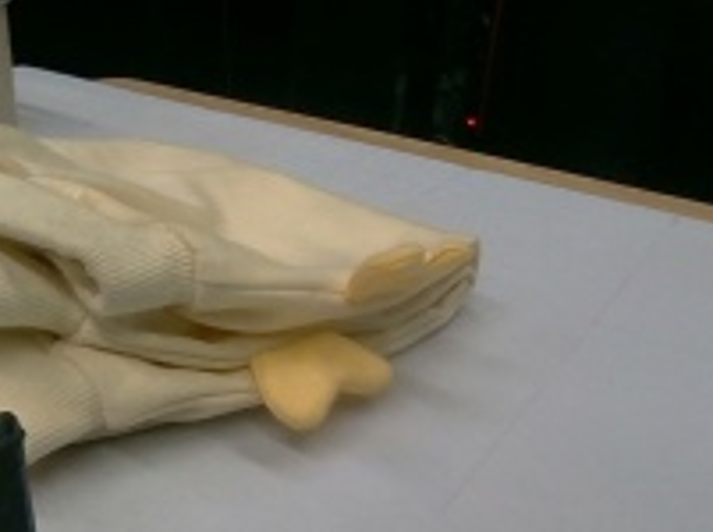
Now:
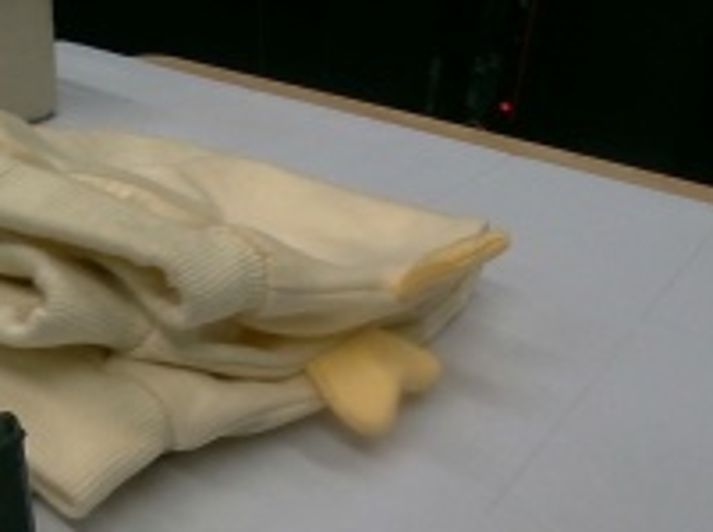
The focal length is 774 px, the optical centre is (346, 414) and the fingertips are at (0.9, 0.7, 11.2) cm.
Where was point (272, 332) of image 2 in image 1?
[213, 326]
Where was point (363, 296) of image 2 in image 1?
[304, 295]
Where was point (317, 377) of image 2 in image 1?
[256, 371]
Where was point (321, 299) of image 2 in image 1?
[254, 295]
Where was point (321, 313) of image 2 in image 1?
[258, 310]
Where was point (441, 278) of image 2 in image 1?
[388, 286]
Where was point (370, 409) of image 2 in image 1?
[300, 404]
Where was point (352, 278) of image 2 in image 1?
[291, 277]
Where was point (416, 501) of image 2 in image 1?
[362, 501]
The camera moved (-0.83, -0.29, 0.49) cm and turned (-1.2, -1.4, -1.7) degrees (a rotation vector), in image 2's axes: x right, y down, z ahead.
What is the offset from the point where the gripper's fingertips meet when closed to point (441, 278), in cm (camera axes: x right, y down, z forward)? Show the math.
Same point in image 1: (388, 286)
Lens distortion: small
With the camera's turn undone = (388, 286) rotated by (1.2, 1.4, 1.7) degrees = (411, 271)
Parallax in x = 411 − 441 = -30 px
Pixels from centre = 411 − 346 = 65 px
Depth = (focal length × move right − pixels from centre × move ahead) / parallax = (774 × (-0.83) − 65 × 0.49) / (-30) = (-642.42 − 31.85) / (-30) = -674.27 / (-30) = 22.5 cm
Right of the camera = (x − centre x) × depth / focal length = (441 − 346) × 22.5 / 774 = 2.8 cm
Down from the camera = (y − centre y) × depth / focal length = (278 − 414) × 22.5 / 774 = -4.0 cm
Offset = (right, down, depth) − fingertips = (2.8, -4.0, 22.5) − (0.9, 0.7, 11.2) = (1.9, -4.7, 11.3) cm
Is that point where the fingertips would close? no
